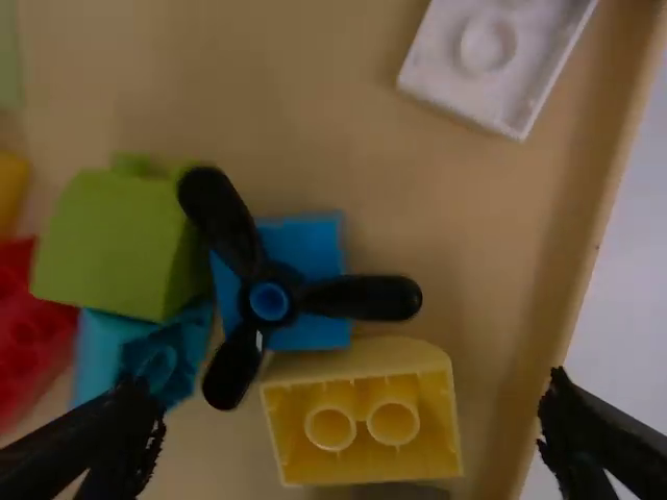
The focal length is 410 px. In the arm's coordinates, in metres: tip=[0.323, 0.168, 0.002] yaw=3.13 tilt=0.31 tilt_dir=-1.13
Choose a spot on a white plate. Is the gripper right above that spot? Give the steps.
White plate: pixel (490, 57)
Spot straight below the gripper: (348, 387)
Offset right in the picture ~ 0.032 m
Offset up in the picture ~ 0.077 m
Picture right, in the arm's axes = (cos(yaw), sin(yaw)) = (cos(3.13), sin(3.13)) = (-1.000, 0.012)
Picture up, in the arm's axes = (-sin(yaw), cos(yaw)) = (-0.012, -1.000)
Move = offset right * picture right + offset up * picture up = 0.032 * (-1.000, 0.012) + 0.077 * (-0.012, -1.000) = (-0.033, -0.077) m
New position = tip + move = (0.323, 0.168) + (-0.033, -0.077) = (0.290, 0.091) m
Length of the move = sqrt((-0.033)**2 + (-0.077)**2) = 0.084 m
Lined up (within 0.02 m)? 0.084 >= 0.02, so no
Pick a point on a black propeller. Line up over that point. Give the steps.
Black propeller: pixel (273, 300)
Spot straight below the gripper: (348, 387)
Offset right in the picture ~ -0.016 m
Offset up in the picture ~ 0.023 m
Picture right, in the arm's axes = (cos(yaw), sin(yaw)) = (cos(3.13), sin(3.13)) = (-1.000, 0.012)
Picture up, in the arm's axes = (-sin(yaw), cos(yaw)) = (-0.012, -1.000)
Move = offset right * picture right + offset up * picture up = -0.016 * (-1.000, 0.012) + 0.023 * (-0.012, -1.000) = (0.016, -0.023) m
New position = tip + move = (0.323, 0.168) + (0.016, -0.023) = (0.339, 0.145) m
Length of the move = sqrt(0.016**2 + (-0.023)**2) = 0.028 m
Lined up already (within 0.02 m)? 0.028 >= 0.02, so no
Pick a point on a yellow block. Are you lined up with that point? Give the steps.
Yellow block: pixel (363, 413)
Spot straight below the gripper: (348, 387)
Offset right in the picture ~ 0.004 m
Offset up in the picture ~ -0.007 m
Picture right, in the arm's axes = (cos(yaw), sin(yaw)) = (cos(3.13), sin(3.13)) = (-1.000, 0.012)
Picture up, in the arm's axes = (-sin(yaw), cos(yaw)) = (-0.012, -1.000)
Move = offset right * picture right + offset up * picture up = 0.004 * (-1.000, 0.012) + (-0.007) * (-0.012, -1.000) = (-0.004, 0.007) m
New position = tip + move = (0.323, 0.168) + (-0.004, 0.007) = (0.319, 0.175) m
Length of the move = sqrt((-0.004)**2 + 0.007**2) = 0.008 m
Lined up (within 0.02 m)? 0.008 < 0.02, so yes
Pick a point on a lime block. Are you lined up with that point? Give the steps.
Lime block: pixel (120, 238)
Spot straight below the gripper: (348, 387)
Offset right in the picture ~ -0.050 m
Offset up in the picture ~ 0.038 m
Picture right, in the arm's axes = (cos(yaw), sin(yaw)) = (cos(3.13), sin(3.13)) = (-1.000, 0.012)
Picture up, in the arm's axes = (-sin(yaw), cos(yaw)) = (-0.012, -1.000)
Move = offset right * picture right + offset up * picture up = -0.050 * (-1.000, 0.012) + 0.038 * (-0.012, -1.000) = (0.050, -0.039) m
New position = tip + move = (0.323, 0.168) + (0.050, -0.039) = (0.373, 0.129) m
Length of the move = sqrt(0.050**2 + (-0.039)**2) = 0.063 m
Lined up (within 0.02 m)? 0.063 >= 0.02, so no
